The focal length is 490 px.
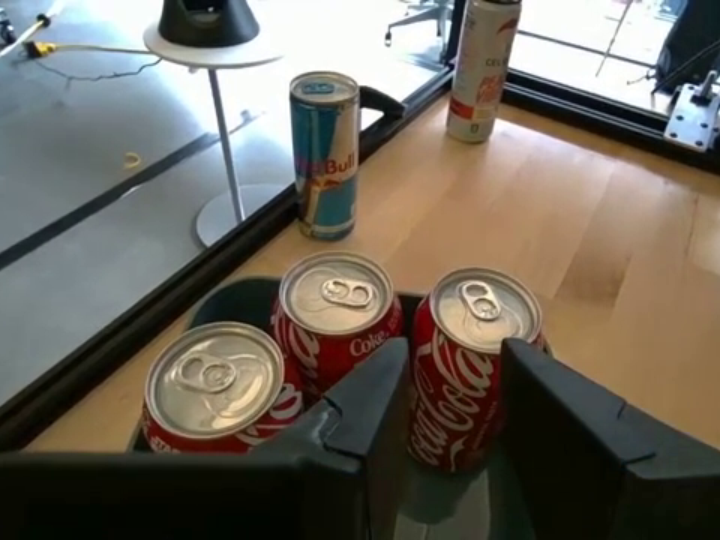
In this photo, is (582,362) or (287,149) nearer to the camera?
(582,362)

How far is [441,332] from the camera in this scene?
8.67 inches

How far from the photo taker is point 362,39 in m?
2.885

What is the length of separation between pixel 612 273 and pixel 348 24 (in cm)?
304.8

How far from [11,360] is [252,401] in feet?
4.793

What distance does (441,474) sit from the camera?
0.967ft

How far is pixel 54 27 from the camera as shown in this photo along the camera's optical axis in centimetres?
284.1

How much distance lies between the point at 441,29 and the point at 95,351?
3.144m

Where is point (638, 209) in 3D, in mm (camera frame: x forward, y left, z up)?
(492, -294, 64)

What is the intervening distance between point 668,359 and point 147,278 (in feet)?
4.889

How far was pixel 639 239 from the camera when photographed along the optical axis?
45.9 centimetres

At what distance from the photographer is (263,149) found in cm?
204.2

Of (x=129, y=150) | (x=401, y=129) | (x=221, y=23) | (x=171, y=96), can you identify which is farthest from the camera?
(x=171, y=96)

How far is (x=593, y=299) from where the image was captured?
0.402m

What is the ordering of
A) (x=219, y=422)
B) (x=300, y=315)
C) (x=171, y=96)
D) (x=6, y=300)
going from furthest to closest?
(x=171, y=96) → (x=6, y=300) → (x=300, y=315) → (x=219, y=422)

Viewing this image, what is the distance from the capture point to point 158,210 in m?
1.774

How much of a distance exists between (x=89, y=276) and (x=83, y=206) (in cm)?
37.1

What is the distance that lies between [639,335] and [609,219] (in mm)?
148

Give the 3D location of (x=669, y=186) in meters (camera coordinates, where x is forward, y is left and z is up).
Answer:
(0.523, -0.350, 0.094)

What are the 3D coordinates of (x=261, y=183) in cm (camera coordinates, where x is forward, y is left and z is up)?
(187.7, 36.9, 32.7)

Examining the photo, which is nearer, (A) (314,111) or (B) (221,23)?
(A) (314,111)

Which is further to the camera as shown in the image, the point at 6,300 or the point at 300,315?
the point at 6,300

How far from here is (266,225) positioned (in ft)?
1.418
